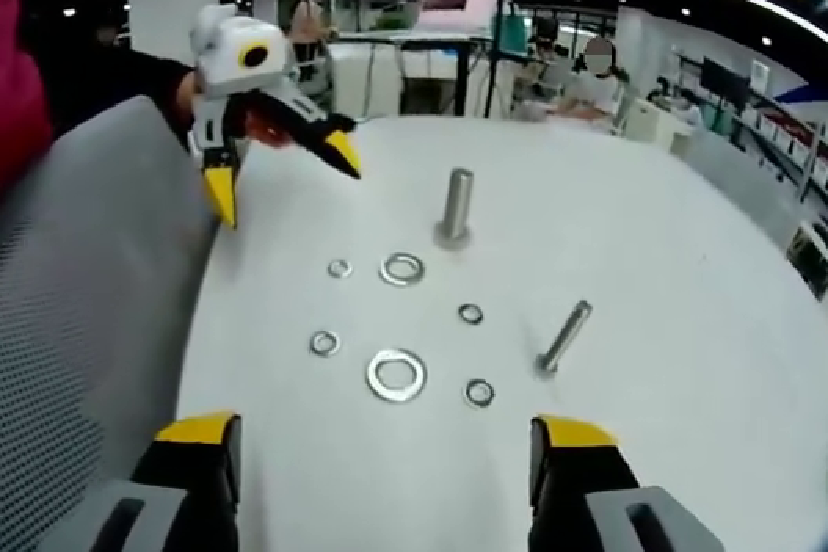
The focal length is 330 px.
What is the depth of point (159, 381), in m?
0.181
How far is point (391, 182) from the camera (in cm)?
37.5
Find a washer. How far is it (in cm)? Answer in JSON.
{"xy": [403, 394], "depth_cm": 18.3}
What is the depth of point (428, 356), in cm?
20.3
